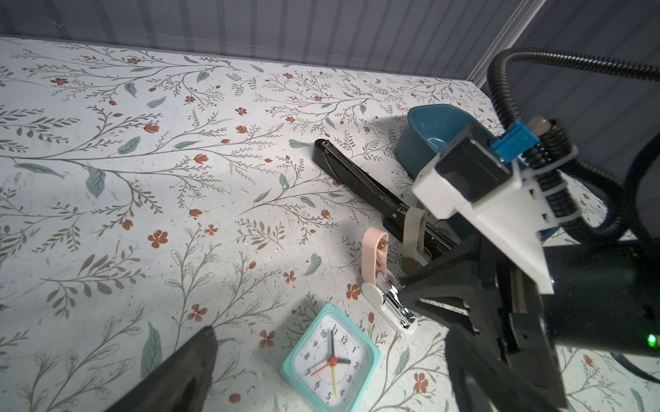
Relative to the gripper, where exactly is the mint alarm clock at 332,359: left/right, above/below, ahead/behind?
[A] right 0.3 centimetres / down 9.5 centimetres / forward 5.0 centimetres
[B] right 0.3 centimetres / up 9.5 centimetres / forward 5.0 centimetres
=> [A]
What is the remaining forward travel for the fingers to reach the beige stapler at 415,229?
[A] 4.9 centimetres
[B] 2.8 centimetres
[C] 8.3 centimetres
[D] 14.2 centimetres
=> [D]
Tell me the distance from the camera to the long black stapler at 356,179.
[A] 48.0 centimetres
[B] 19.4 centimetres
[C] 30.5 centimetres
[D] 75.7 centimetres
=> [C]
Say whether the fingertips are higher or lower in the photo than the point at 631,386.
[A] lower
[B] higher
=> [B]
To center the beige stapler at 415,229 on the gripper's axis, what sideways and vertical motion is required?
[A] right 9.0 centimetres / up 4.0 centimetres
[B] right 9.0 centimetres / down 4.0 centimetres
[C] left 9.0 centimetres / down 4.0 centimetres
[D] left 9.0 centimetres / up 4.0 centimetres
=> [B]
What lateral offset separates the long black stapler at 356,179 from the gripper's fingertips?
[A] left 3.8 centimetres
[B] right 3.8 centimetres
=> [B]
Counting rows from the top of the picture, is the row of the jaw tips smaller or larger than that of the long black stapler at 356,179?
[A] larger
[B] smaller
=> [A]
